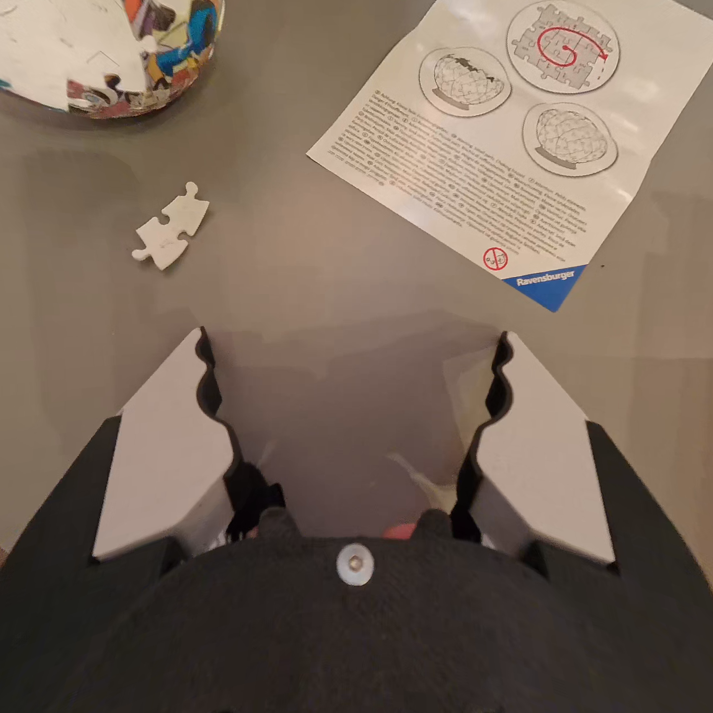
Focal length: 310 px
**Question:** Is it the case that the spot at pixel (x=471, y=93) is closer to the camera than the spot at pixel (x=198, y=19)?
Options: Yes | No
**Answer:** No

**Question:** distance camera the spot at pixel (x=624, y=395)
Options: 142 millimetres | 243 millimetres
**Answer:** 142 millimetres

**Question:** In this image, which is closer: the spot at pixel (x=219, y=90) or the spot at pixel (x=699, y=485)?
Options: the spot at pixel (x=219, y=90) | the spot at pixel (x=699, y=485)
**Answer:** the spot at pixel (x=699, y=485)

